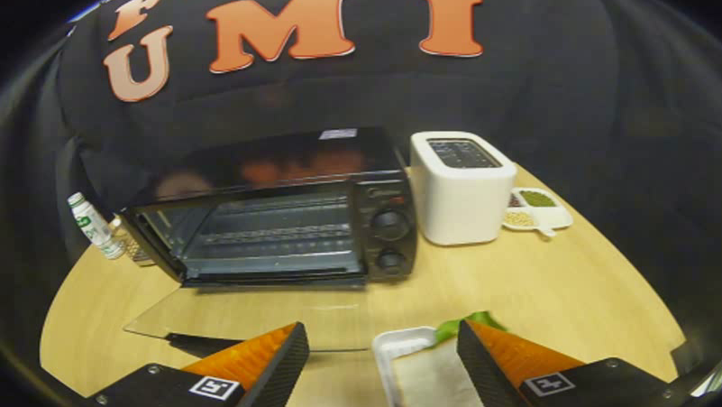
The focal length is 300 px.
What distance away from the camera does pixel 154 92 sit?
0.62 metres

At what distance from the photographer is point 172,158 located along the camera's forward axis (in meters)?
0.76

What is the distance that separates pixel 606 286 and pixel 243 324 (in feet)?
1.77

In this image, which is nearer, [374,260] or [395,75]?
[374,260]

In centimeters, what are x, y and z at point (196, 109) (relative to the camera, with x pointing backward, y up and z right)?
(-67.4, 29.9, -44.8)

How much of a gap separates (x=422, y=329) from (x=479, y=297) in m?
0.12

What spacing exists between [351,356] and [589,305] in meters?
0.34

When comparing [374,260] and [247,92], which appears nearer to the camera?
[374,260]

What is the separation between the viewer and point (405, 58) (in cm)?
61.8

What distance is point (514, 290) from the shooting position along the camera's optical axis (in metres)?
0.35

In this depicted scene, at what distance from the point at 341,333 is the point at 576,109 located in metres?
0.90

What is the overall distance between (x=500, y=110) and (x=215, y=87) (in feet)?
2.45

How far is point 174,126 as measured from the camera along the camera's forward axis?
0.70 meters

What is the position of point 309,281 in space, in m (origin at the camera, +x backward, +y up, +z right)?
(-0.375, -0.116, -0.069)

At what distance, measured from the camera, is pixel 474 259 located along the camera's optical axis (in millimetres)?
418

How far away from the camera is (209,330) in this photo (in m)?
0.33

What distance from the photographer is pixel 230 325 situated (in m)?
0.34

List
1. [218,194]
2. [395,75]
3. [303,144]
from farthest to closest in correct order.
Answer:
[395,75] > [303,144] > [218,194]

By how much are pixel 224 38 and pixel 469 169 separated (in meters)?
0.66

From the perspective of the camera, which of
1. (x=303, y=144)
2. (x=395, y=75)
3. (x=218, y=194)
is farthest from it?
(x=395, y=75)

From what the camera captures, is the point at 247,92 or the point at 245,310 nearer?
the point at 245,310

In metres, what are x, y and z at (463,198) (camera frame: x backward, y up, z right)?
(-0.389, 0.010, 0.141)

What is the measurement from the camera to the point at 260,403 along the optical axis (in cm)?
7.4
